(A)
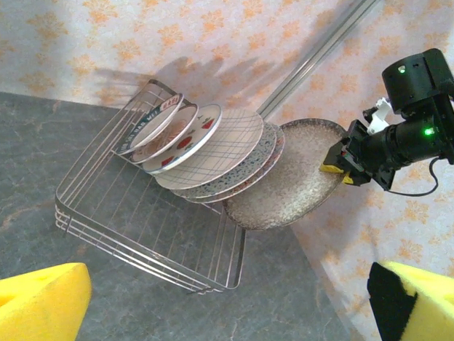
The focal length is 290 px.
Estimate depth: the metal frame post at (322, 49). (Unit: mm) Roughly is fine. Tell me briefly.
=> About 796 mm from the camera.
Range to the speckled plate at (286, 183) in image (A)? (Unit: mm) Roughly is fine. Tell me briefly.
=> Maybe 545 mm.
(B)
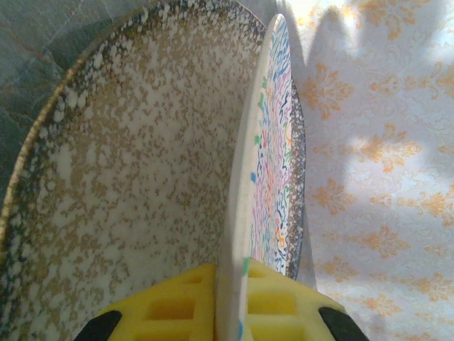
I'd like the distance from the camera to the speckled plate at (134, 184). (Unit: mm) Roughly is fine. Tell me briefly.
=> Maybe 118 mm.
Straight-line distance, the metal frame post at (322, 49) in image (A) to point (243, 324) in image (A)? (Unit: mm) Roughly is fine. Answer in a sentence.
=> I get 719 mm.
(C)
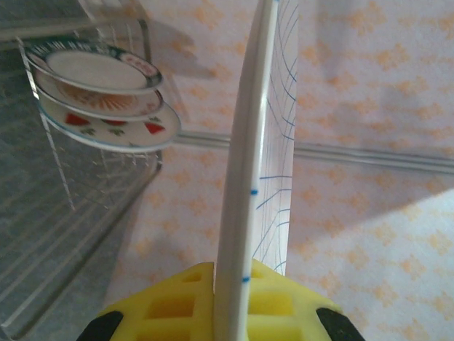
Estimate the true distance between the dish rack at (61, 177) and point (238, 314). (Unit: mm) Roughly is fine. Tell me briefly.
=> About 519 mm apart.
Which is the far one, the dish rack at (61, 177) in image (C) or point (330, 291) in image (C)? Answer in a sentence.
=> Point (330, 291) in image (C) is the farther one.
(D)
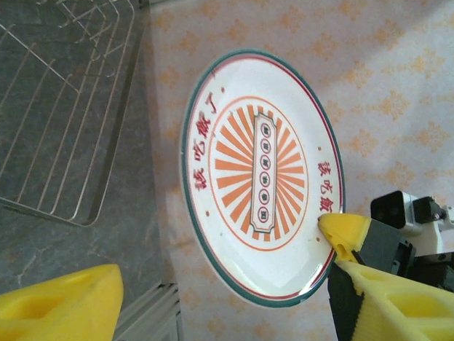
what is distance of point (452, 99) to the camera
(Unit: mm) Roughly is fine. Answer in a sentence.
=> I'd estimate 546 mm.
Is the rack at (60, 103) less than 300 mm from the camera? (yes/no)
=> No.
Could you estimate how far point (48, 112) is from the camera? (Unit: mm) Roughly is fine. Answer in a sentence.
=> Its depth is about 415 mm.
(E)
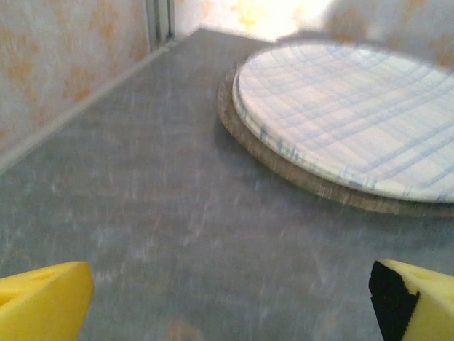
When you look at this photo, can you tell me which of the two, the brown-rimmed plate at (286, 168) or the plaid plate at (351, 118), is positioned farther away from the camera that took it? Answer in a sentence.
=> The plaid plate is deeper.
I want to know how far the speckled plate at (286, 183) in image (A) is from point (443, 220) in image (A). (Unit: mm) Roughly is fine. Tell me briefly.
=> Close to 377 mm.
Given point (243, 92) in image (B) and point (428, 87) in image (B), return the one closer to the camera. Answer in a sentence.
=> The closer one is point (243, 92) in image (B).
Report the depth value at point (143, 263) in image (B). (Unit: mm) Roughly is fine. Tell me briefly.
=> Depth: 124 mm.
